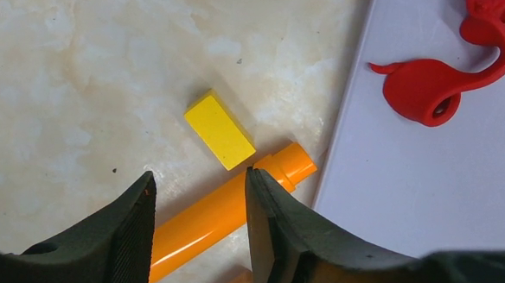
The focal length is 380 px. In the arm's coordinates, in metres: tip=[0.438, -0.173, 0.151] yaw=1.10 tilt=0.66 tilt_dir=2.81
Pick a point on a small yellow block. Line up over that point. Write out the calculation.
Small yellow block: at (219, 129)
Spot straight below the gripper: (222, 126)
Error right in the picture ≈ -0.002 m
Error up in the picture ≈ -0.002 m
Picture right, in the arm's axes = (cos(yaw), sin(yaw)) = (cos(1.10), sin(1.10)) = (0.454, 0.891)
Picture up, in the arm's axes = (-sin(yaw), cos(yaw)) = (-0.891, 0.454)
Move = error right * picture right + error up * picture up = -0.002 * (0.454, 0.891) + (-0.002) * (-0.891, 0.454) = (0.001, -0.003) m
Target = tip + move = (0.438, -0.173) + (0.001, -0.003) = (0.439, -0.176) m
Length of the move = sqrt(0.001^2 + (-0.003)^2) = 0.003 m
Lined up already (within 0.02 m)? 0.003 < 0.02, so yes
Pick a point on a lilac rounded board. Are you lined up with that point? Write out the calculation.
Lilac rounded board: at (450, 186)
Spot straight below the gripper: (222, 126)
Error right in the picture ≈ 0.168 m
Error up in the picture ≈ -0.048 m
Picture right, in the arm's axes = (cos(yaw), sin(yaw)) = (cos(1.10), sin(1.10)) = (0.454, 0.891)
Picture up, in the arm's axes = (-sin(yaw), cos(yaw)) = (-0.891, 0.454)
Move = error right * picture right + error up * picture up = 0.168 * (0.454, 0.891) + (-0.048) * (-0.891, 0.454) = (0.119, 0.128) m
Target = tip + move = (0.438, -0.173) + (0.119, 0.128) = (0.557, -0.045) m
Length of the move = sqrt(0.119^2 + 0.128^2) = 0.175 m
Lined up (within 0.02 m)? 0.175 >= 0.02, so no
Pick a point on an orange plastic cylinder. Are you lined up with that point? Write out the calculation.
Orange plastic cylinder: at (206, 223)
Spot straight below the gripper: (222, 126)
Error right in the picture ≈ -0.010 m
Error up in the picture ≈ -0.069 m
Picture right, in the arm's axes = (cos(yaw), sin(yaw)) = (cos(1.10), sin(1.10)) = (0.454, 0.891)
Picture up, in the arm's axes = (-sin(yaw), cos(yaw)) = (-0.891, 0.454)
Move = error right * picture right + error up * picture up = -0.010 * (0.454, 0.891) + (-0.069) * (-0.891, 0.454) = (0.057, -0.040) m
Target = tip + move = (0.438, -0.173) + (0.057, -0.040) = (0.495, -0.213) m
Length of the move = sqrt(0.057^2 + (-0.040)^2) = 0.070 m
Lined up (within 0.02 m)? 0.070 >= 0.02, so no
